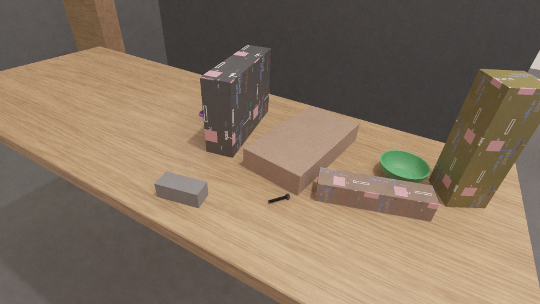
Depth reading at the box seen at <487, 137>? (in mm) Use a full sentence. The box seen at <487, 137> has a depth from the camera of 434 millimetres.
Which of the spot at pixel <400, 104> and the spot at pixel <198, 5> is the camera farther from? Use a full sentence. Measured from the camera, the farther of the spot at pixel <400, 104> and the spot at pixel <198, 5> is the spot at pixel <198, 5>.
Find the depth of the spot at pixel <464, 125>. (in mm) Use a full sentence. The image puts the spot at pixel <464, 125> at a depth of 476 millimetres.
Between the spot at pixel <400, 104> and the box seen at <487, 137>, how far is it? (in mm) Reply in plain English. Straight-line distance, the box seen at <487, 137> to the spot at pixel <400, 104>: 614 millimetres.
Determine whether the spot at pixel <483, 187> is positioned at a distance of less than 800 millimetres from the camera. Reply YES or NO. YES.
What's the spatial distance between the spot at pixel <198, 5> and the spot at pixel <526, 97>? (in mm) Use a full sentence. The segment joining the spot at pixel <198, 5> and the spot at pixel <526, 97> has a length of 1165 millimetres.
